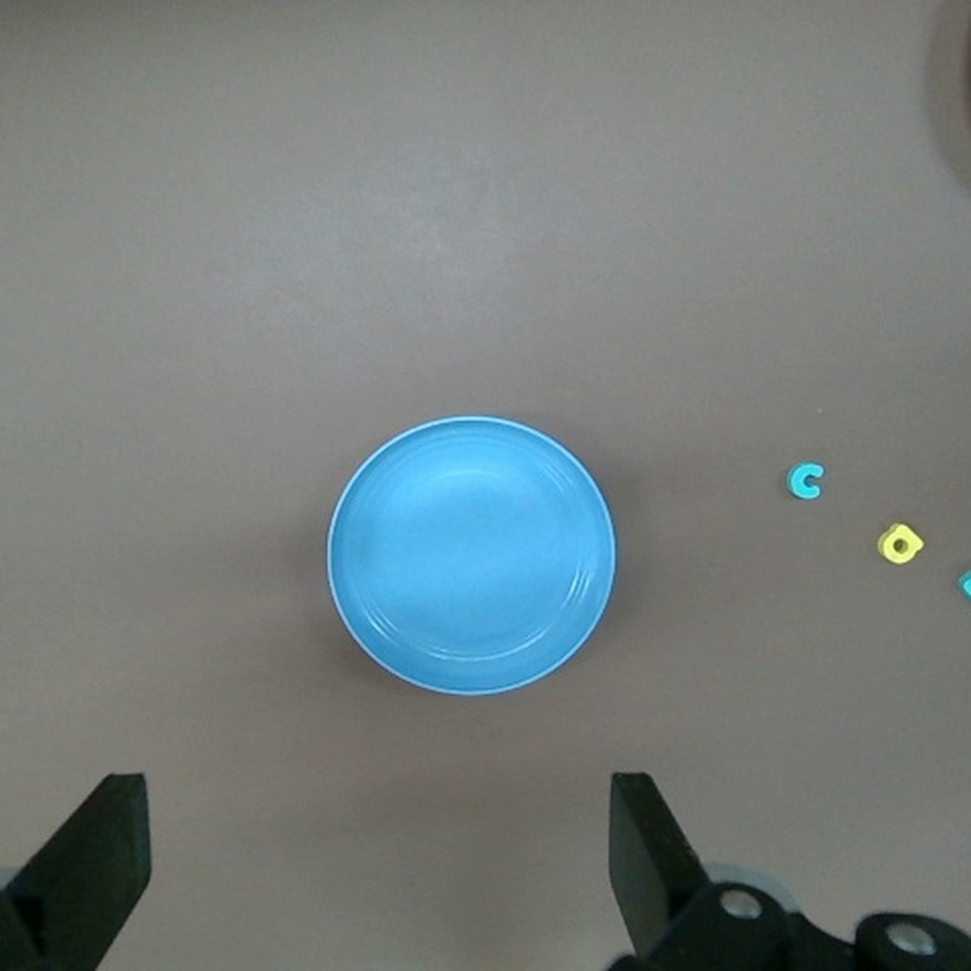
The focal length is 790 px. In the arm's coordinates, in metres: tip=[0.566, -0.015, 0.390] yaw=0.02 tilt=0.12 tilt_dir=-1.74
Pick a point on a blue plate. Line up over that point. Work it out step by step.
Blue plate: pixel (472, 531)
Going straight down, the gripper lands at: (428, 471)
Offset right in the image ≈ 0.030 m
Offset up in the image ≈ -0.043 m
Image right, in the arm's axes = (cos(yaw), sin(yaw)) = (cos(0.02), sin(0.02)) = (1.000, 0.020)
Image up, in the arm's axes = (-sin(yaw), cos(yaw)) = (-0.020, 1.000)
Move = offset right × image right + offset up × image up = 0.030 × (1.000, 0.020) + (-0.043) × (-0.020, 1.000) = (0.031, -0.042) m
Goal = tip + move = (0.566, -0.015) + (0.031, -0.042) = (0.597, -0.057) m
Length of the move = √(0.031² + (-0.042)²) = 0.052 m
Lined up already (within 0.02 m)? 0.052 ≥ 0.02, so no
